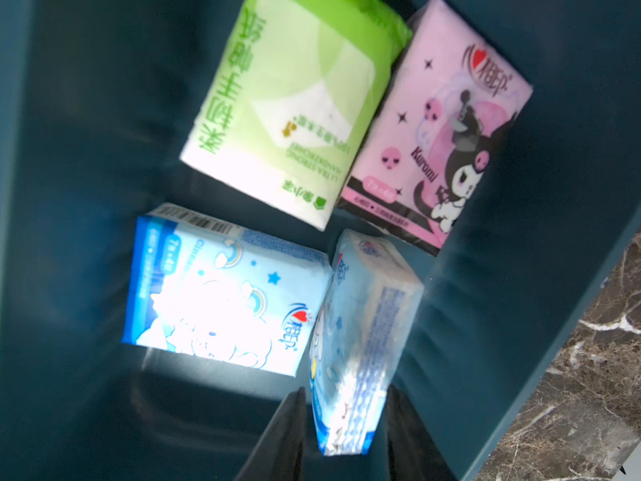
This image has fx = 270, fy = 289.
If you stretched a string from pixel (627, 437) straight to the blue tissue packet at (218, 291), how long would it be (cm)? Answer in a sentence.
The real-world distance between pixel (627, 437) and the blue tissue packet at (218, 291) is approximately 39.8 cm.

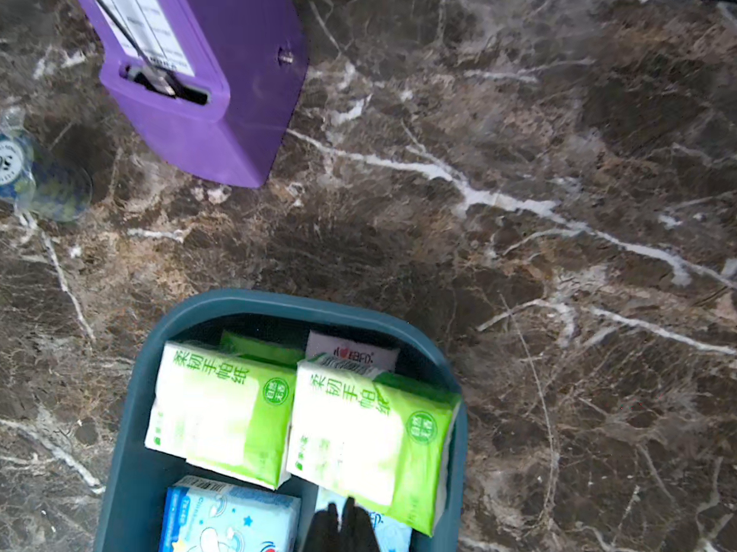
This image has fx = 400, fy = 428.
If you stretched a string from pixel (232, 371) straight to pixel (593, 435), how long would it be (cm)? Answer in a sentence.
The real-world distance between pixel (232, 371) and pixel (593, 435) is approximately 21.0 cm.

